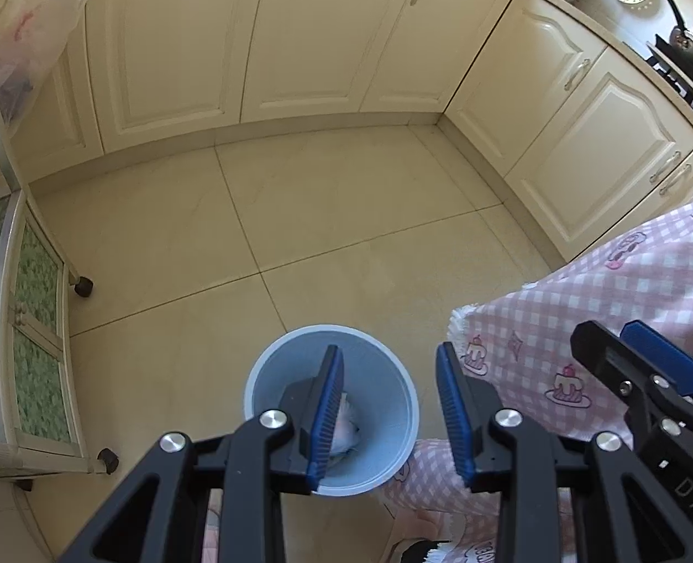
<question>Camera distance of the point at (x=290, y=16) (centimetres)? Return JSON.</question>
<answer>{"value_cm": 66.7}</answer>
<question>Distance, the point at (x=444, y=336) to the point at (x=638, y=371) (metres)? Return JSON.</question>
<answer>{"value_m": 0.784}</answer>
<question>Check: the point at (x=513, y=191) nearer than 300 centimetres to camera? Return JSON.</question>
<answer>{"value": true}</answer>
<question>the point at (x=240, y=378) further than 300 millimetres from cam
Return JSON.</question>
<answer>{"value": true}</answer>
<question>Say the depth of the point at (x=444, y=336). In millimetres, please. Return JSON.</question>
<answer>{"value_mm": 847}</answer>
